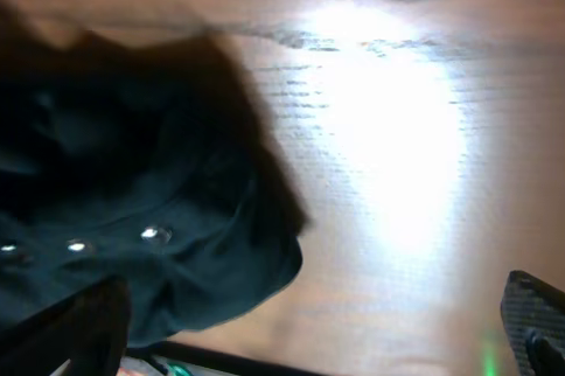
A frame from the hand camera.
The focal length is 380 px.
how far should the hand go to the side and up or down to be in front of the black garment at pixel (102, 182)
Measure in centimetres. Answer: left by 8.5, up by 0.2
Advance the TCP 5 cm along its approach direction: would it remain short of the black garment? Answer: yep
